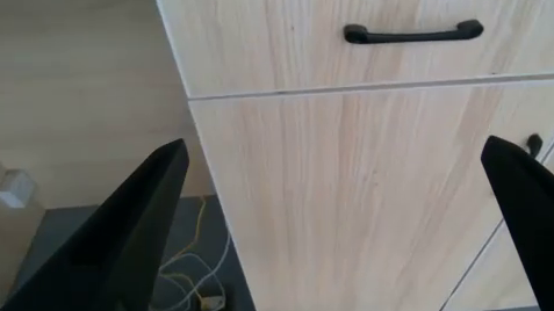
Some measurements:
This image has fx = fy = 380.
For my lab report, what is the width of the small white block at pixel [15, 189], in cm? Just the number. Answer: 11.1
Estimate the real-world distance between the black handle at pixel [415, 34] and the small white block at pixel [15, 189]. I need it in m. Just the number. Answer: 1.331
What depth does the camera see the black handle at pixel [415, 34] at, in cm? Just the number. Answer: 36.3
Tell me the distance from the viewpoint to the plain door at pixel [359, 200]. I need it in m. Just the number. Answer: 0.625
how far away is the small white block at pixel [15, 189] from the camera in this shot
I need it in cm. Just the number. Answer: 118.3
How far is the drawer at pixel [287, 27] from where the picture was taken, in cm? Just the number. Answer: 33.9
